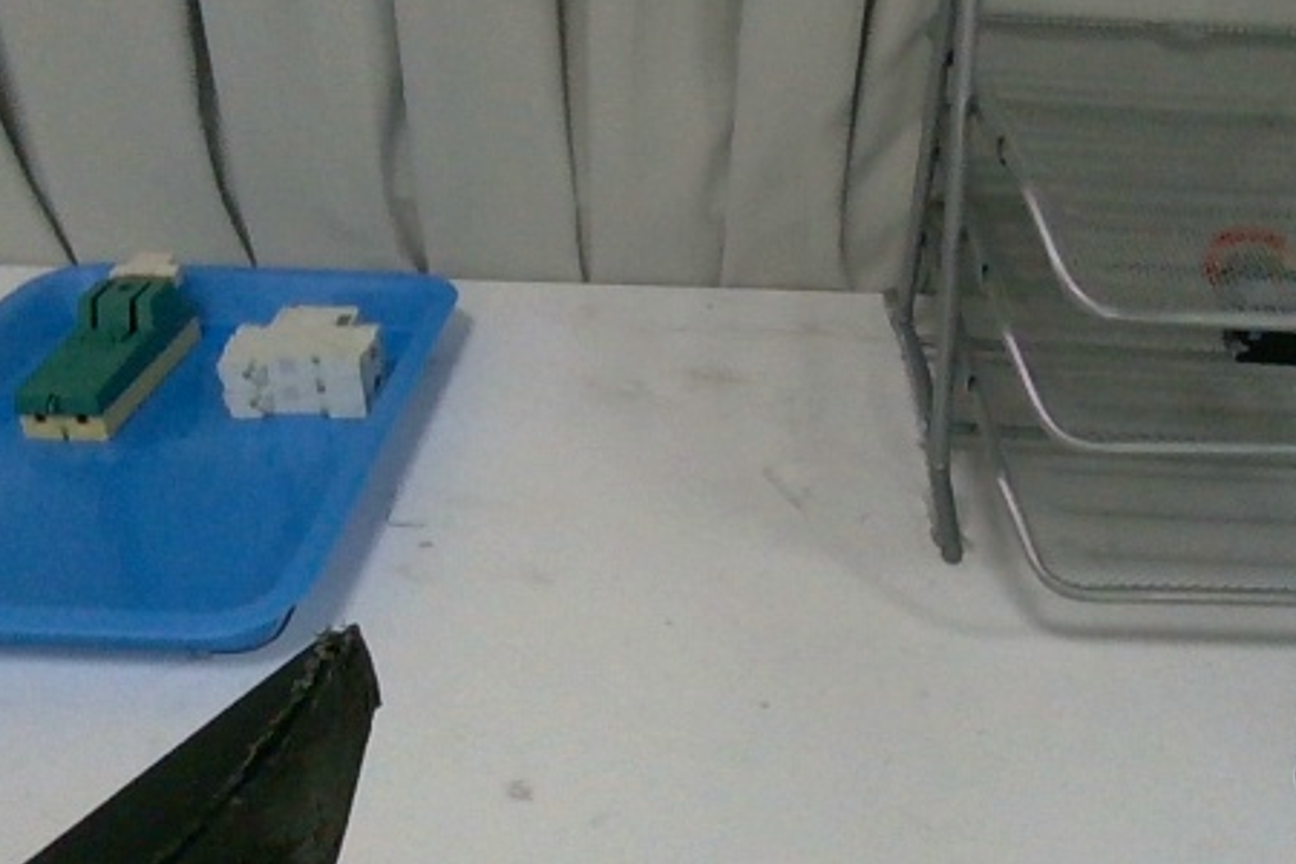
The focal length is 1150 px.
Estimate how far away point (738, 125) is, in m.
0.697
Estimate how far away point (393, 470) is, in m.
0.589
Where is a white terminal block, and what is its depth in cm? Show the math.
Location: (309, 358)
Endpoints: (220, 361), (381, 361)
Span in pixels = 381 − 220 = 161 px
Physical span ≈ 8.6 cm
Distance from the camera = focal length × physical span ÷ span in pixels = 1150 × 8.6 ÷ 161 = 61.4 cm
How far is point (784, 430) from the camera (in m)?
0.630
